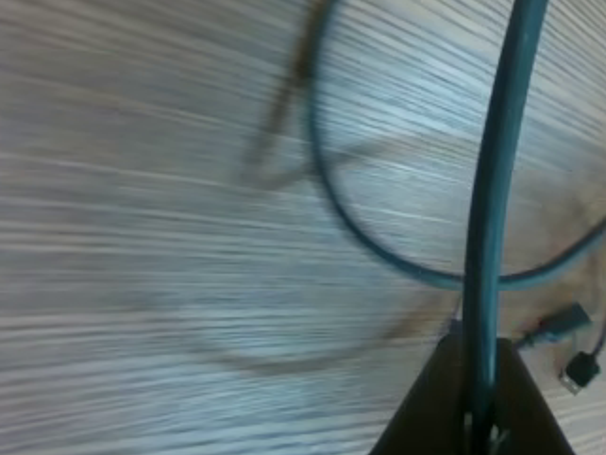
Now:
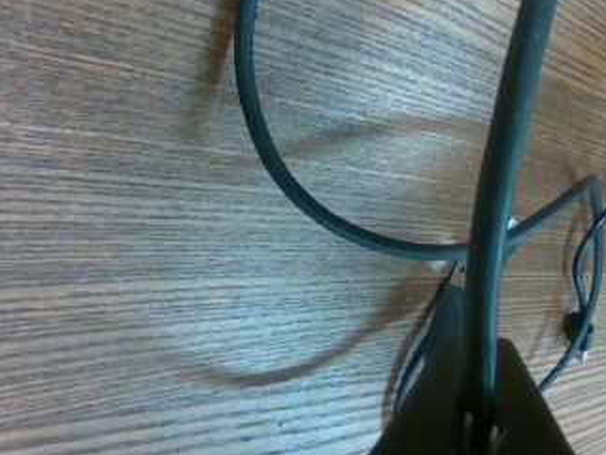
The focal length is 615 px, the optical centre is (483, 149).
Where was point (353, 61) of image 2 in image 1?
[396, 116]
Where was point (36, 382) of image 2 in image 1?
[109, 401]
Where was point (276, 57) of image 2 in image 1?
[333, 113]
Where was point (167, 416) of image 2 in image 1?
[211, 437]
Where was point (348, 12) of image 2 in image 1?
[395, 74]
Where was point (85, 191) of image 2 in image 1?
[168, 229]
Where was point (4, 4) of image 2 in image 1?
[125, 69]
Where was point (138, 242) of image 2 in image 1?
[206, 275]
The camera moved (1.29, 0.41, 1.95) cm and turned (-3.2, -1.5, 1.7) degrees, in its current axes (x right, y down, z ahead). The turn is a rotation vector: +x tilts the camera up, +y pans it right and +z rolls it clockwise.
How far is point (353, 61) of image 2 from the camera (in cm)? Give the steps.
Match in image 1: (396, 116)
Lens distortion: small
Corrected for the turn = (396, 116) rotated by (3.2, 1.5, -1.7) degrees = (411, 84)
Parallax in x = 411 - 353 = 58 px
Pixels from centre = 411 - 483 = -72 px
Depth = (focal length · move right - pixels from centre · move ahead) / parallax = (615 · 1.29 - (-72) · 1.95) / 58 = (793.35 - (-140.4)) / 58 = 933.75 / 58 = 16.1 cm
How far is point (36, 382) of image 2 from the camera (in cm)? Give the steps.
Match in image 1: (109, 401)
Lens distortion: too large to triangulate
Estimated depth ≈ 13.2 cm
